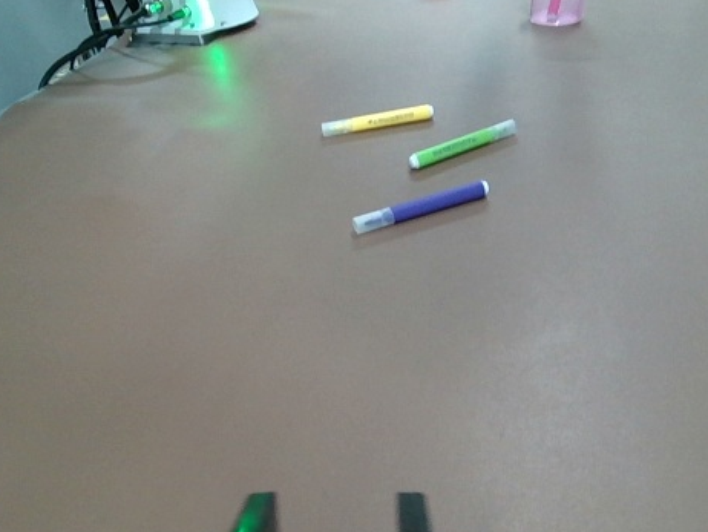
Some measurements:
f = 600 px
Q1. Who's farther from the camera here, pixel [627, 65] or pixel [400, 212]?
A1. Pixel [627, 65]

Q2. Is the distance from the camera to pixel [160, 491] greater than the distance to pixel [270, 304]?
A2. No

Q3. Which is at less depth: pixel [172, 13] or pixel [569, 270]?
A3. Pixel [569, 270]

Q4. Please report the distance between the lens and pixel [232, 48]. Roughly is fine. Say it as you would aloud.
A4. One hundred three centimetres

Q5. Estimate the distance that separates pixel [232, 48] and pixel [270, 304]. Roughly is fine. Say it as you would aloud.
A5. Seventy centimetres

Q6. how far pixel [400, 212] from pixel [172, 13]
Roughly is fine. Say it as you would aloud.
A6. Seventy-three centimetres

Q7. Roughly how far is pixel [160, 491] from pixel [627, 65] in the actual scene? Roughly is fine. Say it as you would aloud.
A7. Seventy-five centimetres

